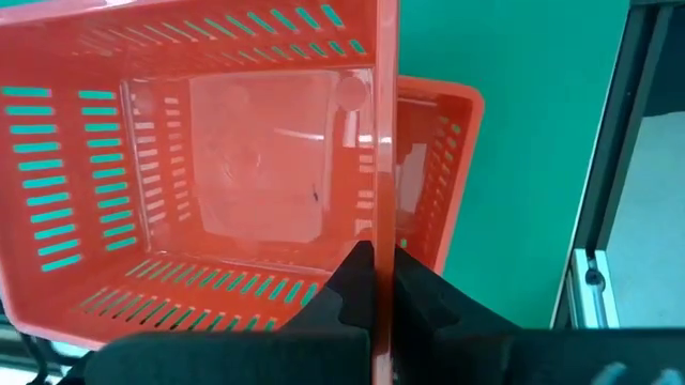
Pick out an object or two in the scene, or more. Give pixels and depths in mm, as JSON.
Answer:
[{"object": "top red basket", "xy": [203, 170], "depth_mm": 177}]

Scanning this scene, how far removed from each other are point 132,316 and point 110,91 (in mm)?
105

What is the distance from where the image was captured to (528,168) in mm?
217

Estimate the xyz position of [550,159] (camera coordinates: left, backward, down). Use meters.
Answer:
(-0.127, -0.213, -0.022)

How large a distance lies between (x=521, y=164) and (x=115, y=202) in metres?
0.23

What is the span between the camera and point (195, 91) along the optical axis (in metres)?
0.17

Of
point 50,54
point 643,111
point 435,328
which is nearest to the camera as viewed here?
point 435,328

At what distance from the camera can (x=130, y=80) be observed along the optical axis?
16.8 centimetres

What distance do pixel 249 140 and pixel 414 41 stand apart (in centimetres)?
11.4

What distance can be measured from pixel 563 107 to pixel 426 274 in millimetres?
179

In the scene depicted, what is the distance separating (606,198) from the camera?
0.731ft

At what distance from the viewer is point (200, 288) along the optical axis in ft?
0.53

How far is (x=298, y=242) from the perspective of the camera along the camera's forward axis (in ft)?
0.57

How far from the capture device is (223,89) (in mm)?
164

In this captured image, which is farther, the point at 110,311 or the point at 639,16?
the point at 639,16

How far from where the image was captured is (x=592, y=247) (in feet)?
0.76

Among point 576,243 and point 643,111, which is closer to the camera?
point 643,111

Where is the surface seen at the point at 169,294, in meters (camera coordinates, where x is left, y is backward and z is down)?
(0.080, -0.157, 0.045)
